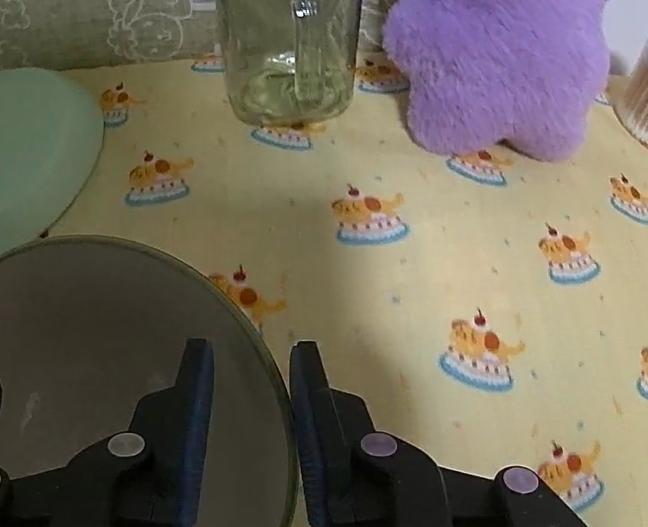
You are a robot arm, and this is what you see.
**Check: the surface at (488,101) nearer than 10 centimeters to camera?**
No.

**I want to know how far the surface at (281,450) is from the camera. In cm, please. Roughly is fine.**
~11 centimeters.

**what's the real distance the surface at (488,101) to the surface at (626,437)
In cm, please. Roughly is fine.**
~18 centimeters.

